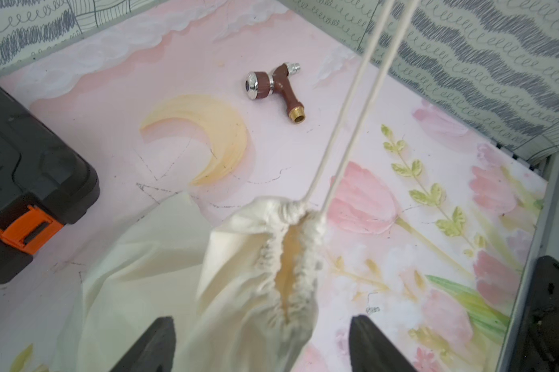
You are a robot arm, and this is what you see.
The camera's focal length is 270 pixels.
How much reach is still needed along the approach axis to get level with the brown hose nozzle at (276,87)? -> About 38.1 cm
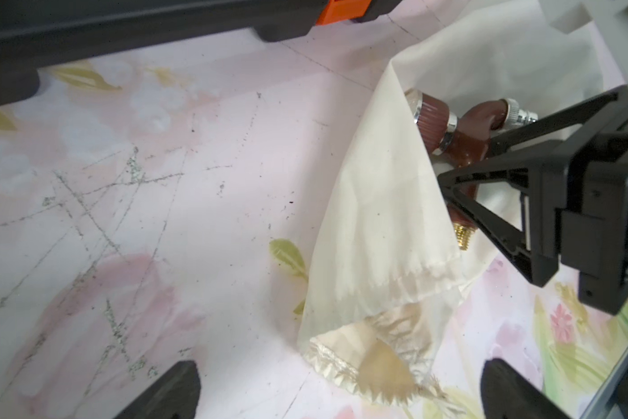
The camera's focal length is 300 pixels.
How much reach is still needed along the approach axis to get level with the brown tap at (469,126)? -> About 14.3 cm
